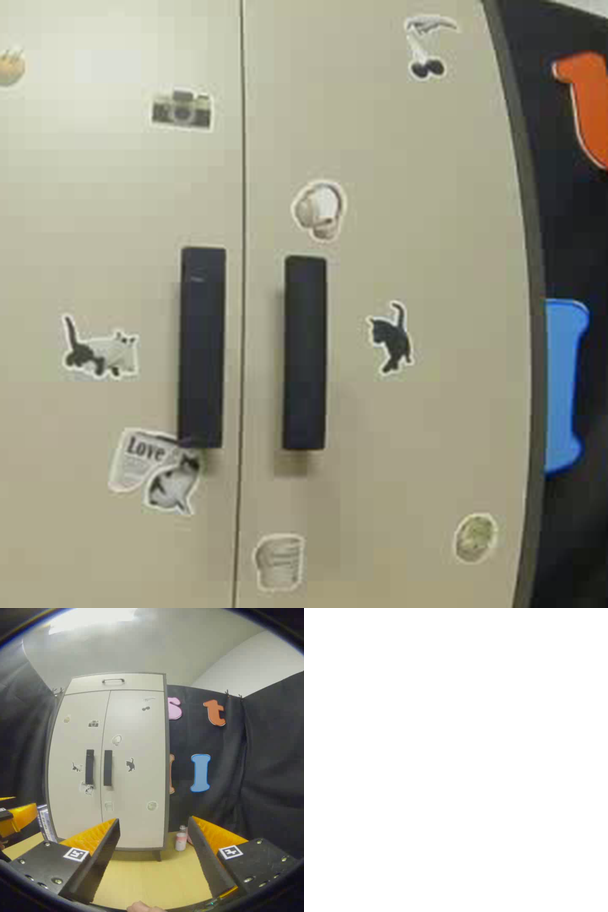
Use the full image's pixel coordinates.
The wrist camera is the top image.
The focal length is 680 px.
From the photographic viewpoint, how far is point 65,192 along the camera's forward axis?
42.2 centimetres

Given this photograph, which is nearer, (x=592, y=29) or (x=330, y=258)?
(x=330, y=258)

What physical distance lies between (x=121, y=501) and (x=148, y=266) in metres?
0.18

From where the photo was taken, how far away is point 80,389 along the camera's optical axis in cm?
40.7

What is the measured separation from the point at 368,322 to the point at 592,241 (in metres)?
0.64

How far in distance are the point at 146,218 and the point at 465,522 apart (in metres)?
0.34

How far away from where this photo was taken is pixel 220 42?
47.4 centimetres

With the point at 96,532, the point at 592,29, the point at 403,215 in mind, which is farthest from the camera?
the point at 592,29

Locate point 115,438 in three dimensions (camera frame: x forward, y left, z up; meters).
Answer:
(0.409, 0.121, -0.100)

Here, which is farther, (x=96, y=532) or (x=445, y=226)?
(x=445, y=226)

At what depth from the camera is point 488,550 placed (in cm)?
47.5

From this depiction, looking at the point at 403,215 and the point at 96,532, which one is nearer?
the point at 96,532

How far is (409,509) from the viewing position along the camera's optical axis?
46.1 centimetres

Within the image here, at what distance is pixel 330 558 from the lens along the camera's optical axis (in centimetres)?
44.1

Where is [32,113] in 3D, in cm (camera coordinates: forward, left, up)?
(42.4, 18.6, 15.8)

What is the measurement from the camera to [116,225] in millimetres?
429

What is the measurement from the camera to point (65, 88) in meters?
0.43

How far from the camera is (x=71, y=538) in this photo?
0.39 metres

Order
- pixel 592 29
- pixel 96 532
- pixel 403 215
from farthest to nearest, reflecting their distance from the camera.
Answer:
pixel 592 29
pixel 403 215
pixel 96 532

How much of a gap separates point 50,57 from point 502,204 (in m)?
0.37

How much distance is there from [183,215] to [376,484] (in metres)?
0.25

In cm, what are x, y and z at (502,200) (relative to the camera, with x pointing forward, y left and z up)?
(51.9, -16.4, 9.5)

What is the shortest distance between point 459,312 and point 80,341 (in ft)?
0.90
